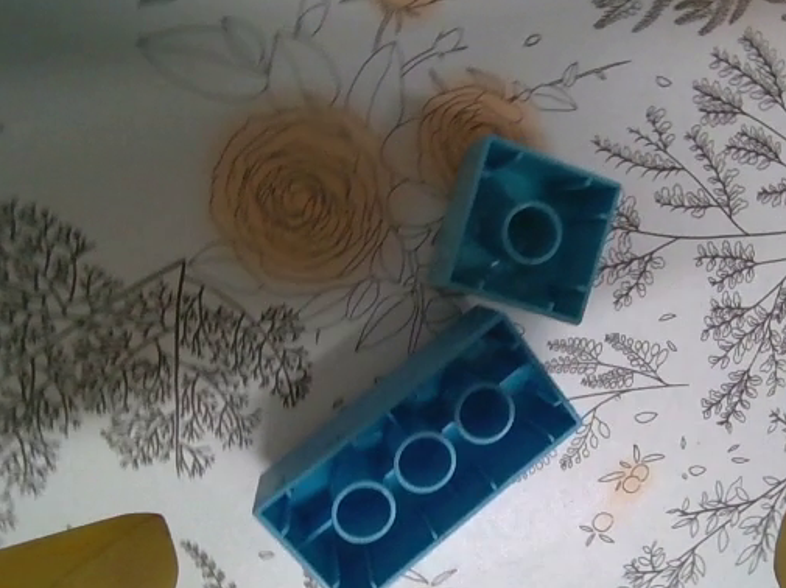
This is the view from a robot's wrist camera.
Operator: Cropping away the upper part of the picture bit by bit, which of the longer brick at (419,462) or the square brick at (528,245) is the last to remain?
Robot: the longer brick
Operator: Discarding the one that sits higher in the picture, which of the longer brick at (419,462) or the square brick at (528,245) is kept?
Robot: the longer brick
